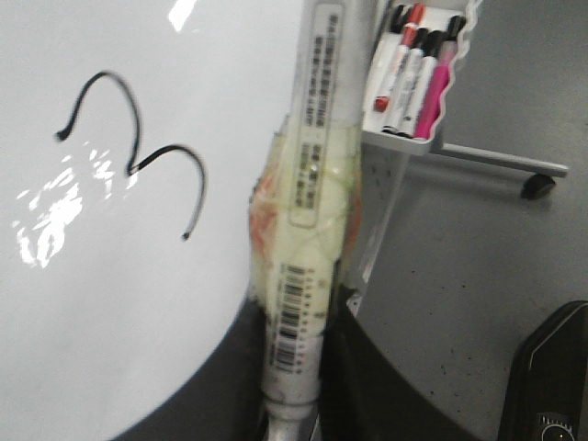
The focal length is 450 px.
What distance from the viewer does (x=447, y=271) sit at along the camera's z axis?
1052 mm

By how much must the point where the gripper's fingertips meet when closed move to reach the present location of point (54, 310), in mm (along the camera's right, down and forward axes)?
(-110, 17, 93)

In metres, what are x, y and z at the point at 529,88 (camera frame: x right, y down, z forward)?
(0.622, -0.300, 1.210)

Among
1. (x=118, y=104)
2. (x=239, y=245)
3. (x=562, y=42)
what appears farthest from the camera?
(x=562, y=42)

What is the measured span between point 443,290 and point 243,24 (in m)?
0.900

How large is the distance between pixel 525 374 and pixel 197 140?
2.712 ft

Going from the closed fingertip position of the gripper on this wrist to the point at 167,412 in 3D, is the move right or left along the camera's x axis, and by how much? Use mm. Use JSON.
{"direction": "left", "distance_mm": 18}

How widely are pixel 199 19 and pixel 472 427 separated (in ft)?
3.075

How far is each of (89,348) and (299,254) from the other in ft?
0.560

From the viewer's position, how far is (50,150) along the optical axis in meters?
0.211

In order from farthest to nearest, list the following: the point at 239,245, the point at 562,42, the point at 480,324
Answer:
1. the point at 562,42
2. the point at 480,324
3. the point at 239,245

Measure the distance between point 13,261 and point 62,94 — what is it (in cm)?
7.9

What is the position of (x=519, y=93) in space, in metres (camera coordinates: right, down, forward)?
(0.595, -0.288, 1.209)

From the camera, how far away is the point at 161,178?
240 mm

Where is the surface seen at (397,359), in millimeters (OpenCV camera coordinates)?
(223, 342, 989)

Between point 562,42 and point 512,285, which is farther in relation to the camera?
point 562,42

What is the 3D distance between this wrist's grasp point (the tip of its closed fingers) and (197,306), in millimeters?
145

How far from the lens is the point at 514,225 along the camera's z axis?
1069mm

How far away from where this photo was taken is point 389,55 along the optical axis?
0.500 metres

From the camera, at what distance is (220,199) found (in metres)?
0.259

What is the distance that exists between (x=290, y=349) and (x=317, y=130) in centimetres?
4.6

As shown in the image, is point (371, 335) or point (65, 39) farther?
point (371, 335)

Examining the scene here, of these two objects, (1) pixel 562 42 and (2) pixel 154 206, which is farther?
(1) pixel 562 42

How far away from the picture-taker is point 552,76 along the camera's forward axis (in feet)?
3.975

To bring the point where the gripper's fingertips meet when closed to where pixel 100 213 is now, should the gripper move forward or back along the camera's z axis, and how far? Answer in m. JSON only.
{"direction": "forward", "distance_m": 0.106}

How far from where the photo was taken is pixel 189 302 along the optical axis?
0.247 meters

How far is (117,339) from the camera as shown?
8.85 inches
